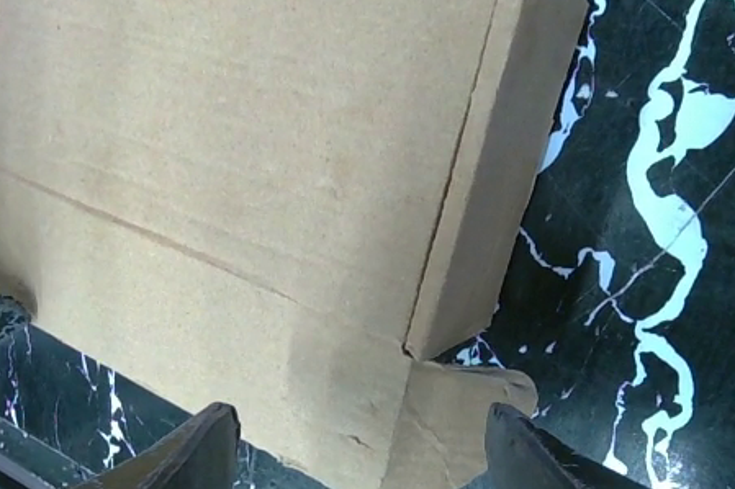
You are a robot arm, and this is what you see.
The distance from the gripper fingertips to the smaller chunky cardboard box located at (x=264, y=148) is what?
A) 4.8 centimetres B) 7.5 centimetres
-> B) 7.5 centimetres
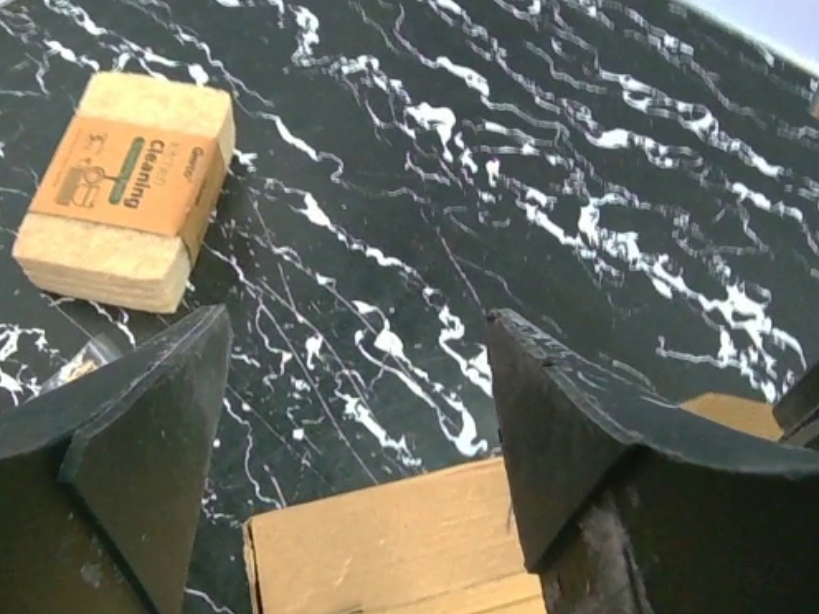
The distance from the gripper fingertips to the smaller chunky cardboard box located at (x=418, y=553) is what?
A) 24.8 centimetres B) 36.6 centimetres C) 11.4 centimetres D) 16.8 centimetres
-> D) 16.8 centimetres
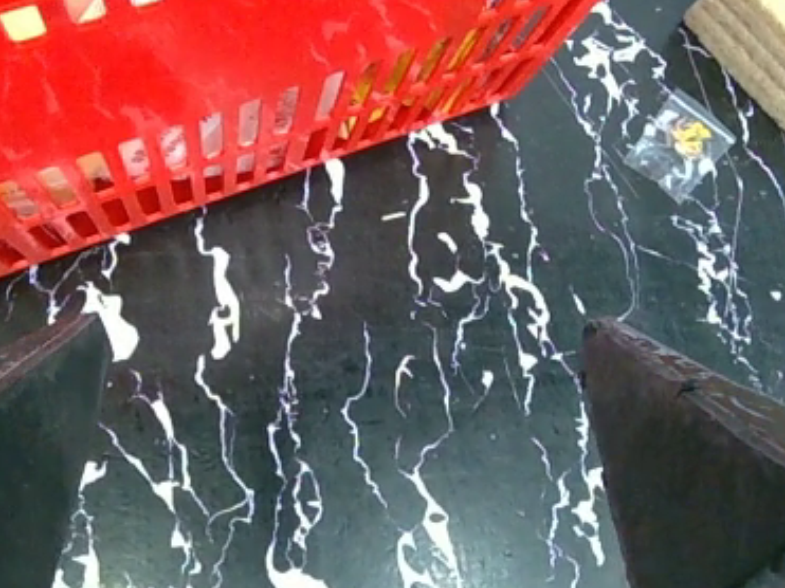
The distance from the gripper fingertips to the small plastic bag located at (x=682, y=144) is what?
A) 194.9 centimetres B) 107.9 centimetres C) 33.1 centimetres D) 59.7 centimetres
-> C) 33.1 centimetres
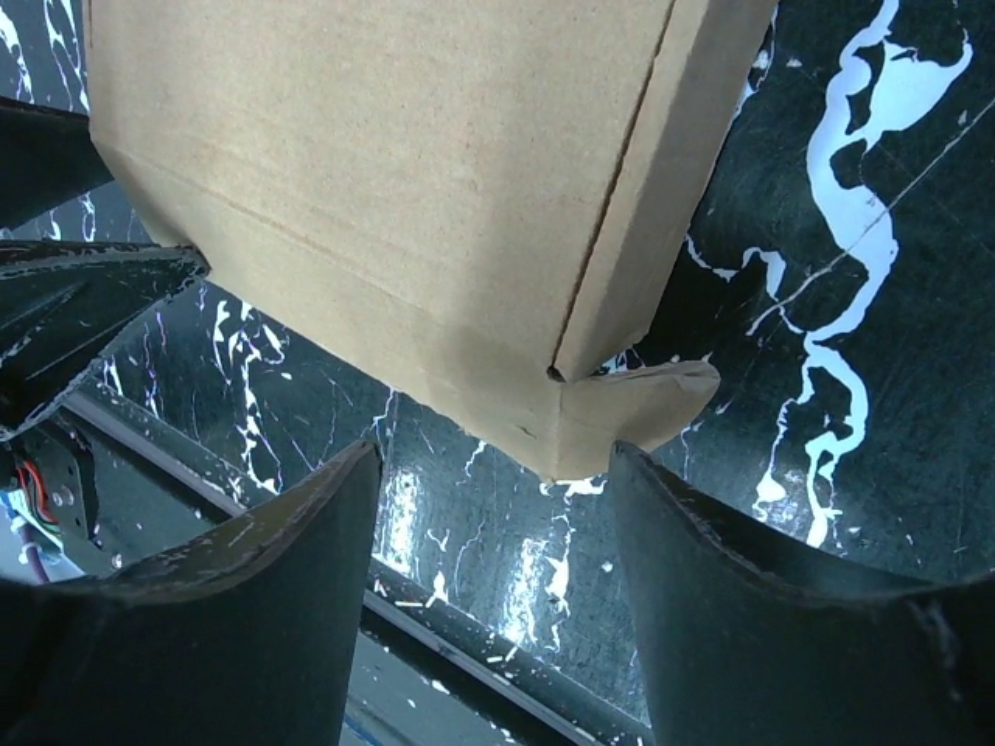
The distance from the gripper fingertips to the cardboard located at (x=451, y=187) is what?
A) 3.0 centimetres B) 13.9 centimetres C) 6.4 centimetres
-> C) 6.4 centimetres
